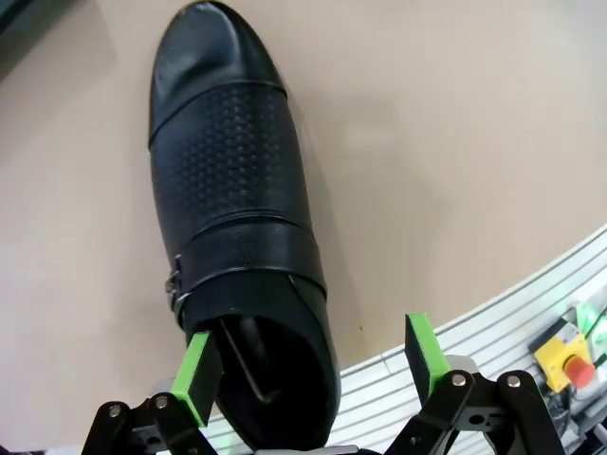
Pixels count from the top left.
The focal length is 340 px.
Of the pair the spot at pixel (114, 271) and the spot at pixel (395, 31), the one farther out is the spot at pixel (114, 271).
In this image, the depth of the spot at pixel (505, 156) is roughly 214 millimeters.
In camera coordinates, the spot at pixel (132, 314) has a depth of 235 millimeters.
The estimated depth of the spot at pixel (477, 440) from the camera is 465 millimeters.
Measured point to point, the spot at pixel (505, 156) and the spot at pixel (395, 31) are 116 millimeters apart.
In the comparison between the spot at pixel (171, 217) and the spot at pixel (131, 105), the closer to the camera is the spot at pixel (171, 217).
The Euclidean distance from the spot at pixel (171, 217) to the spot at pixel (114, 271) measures 105 millimeters.
